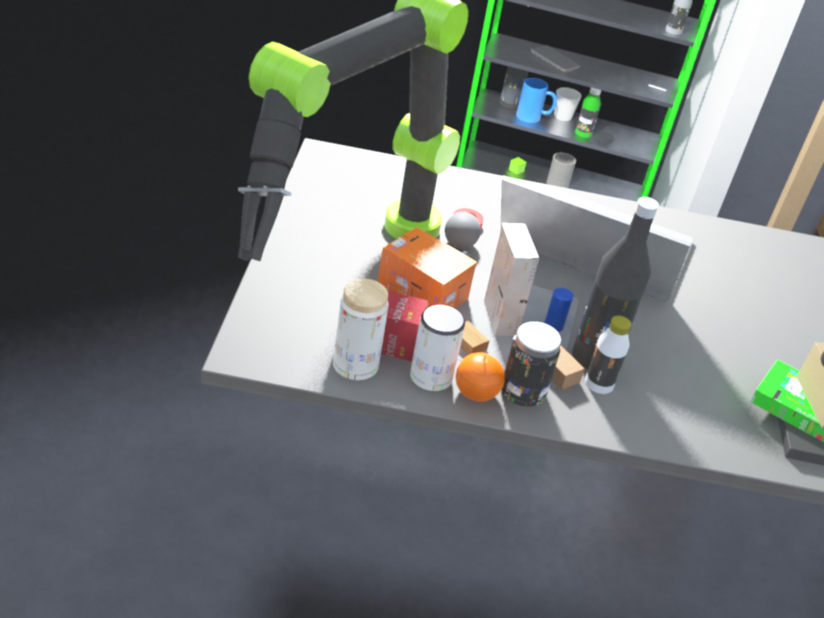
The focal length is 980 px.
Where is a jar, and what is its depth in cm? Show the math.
Position in the image: (360, 329)
Endpoints: (352, 379), (367, 279)
Size in the image = √((367 - 352)² + (379 - 279)²) = 101 px
True size ≈ 15.7 cm
Distance from the camera = focal length × true size / size in the image = 980 × 15.7 / 101 = 152.3 cm
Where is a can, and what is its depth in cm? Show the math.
Position in the image: (437, 348)
Endpoints: (429, 390), (445, 306)
Size in the image = √((445 - 429)² + (390 - 306)²) = 86 px
True size ≈ 13.3 cm
Distance from the camera = focal length × true size / size in the image = 980 × 13.3 / 86 = 151.6 cm
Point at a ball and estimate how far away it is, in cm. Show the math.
Position in the image: (462, 230)
Endpoints: (444, 230), (480, 230)
Size in the image = 480 - 444 = 36 px
True size ≈ 6.4 cm
Distance from the camera = focal length × true size / size in the image = 980 × 6.4 / 36 = 174.2 cm
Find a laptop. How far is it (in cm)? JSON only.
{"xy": [588, 232], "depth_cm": 165.7}
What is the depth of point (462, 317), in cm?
144.1
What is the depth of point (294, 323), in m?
1.563
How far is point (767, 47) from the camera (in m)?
2.421
